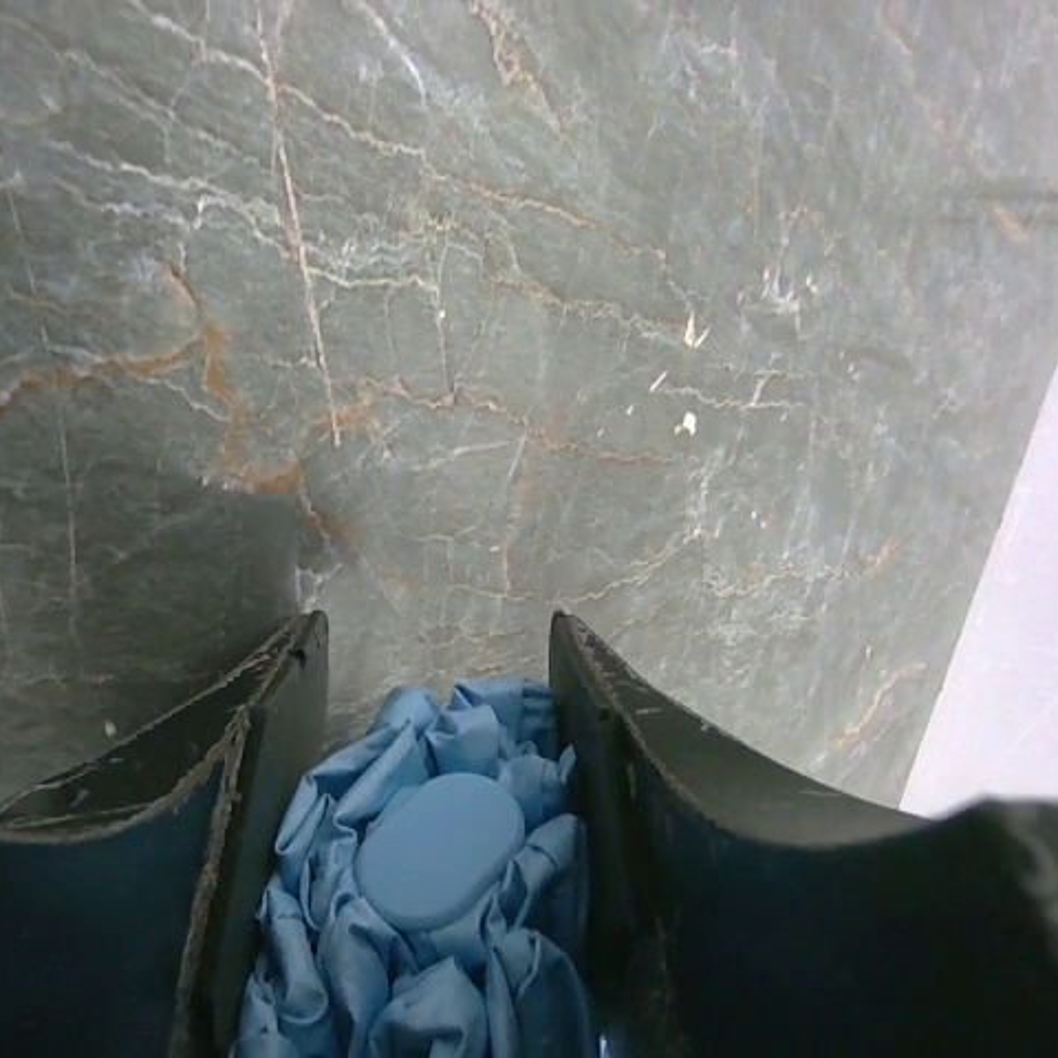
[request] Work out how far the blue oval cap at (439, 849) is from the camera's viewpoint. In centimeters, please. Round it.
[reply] 9 centimeters from the camera.
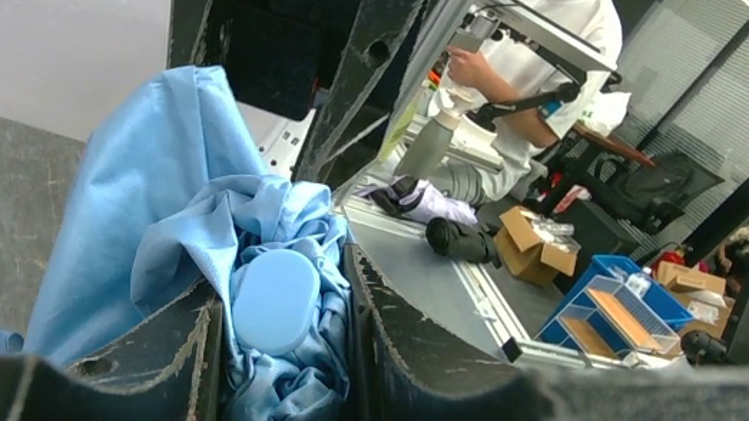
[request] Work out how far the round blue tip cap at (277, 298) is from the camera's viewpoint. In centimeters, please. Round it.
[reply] 10 centimeters from the camera.
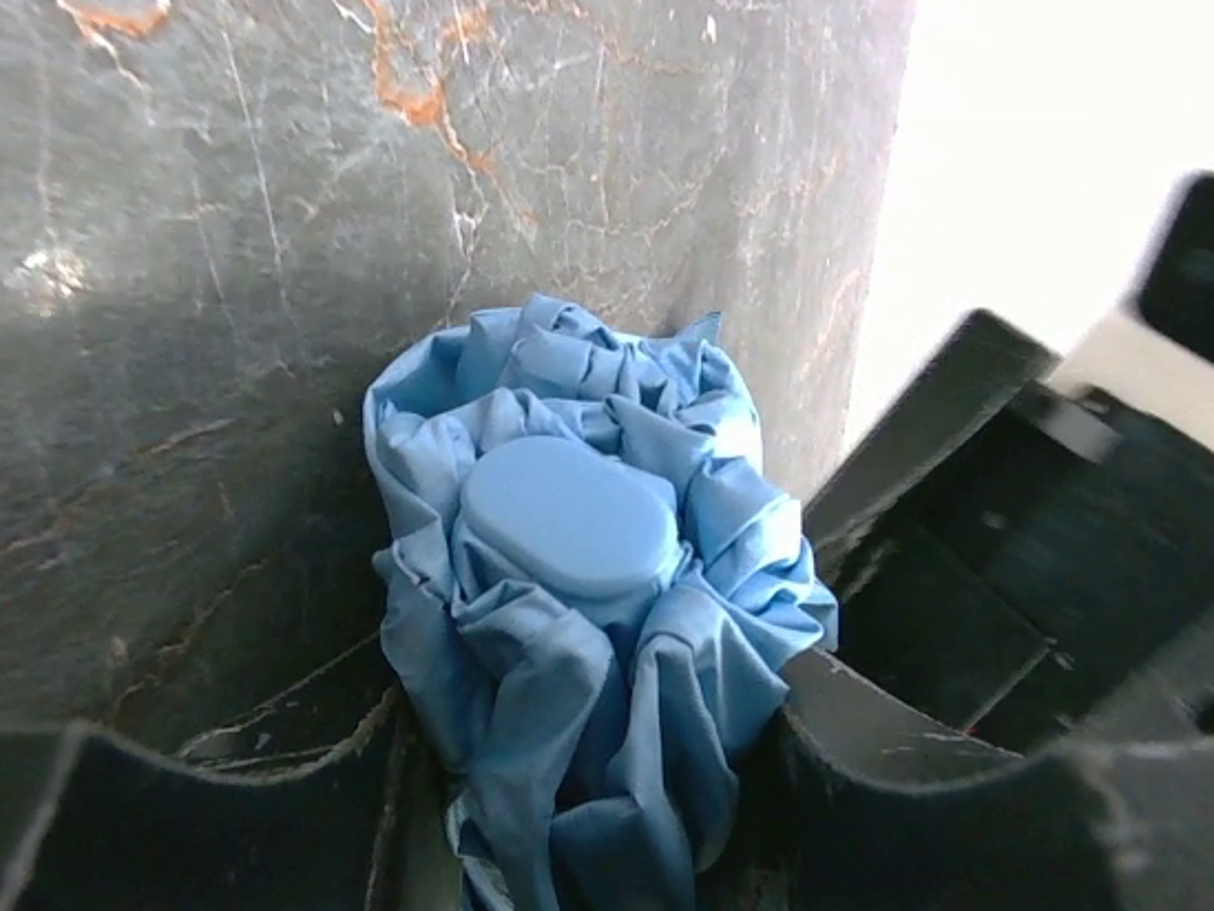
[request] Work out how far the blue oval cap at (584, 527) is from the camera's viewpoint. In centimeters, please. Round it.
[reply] 8 centimeters from the camera.
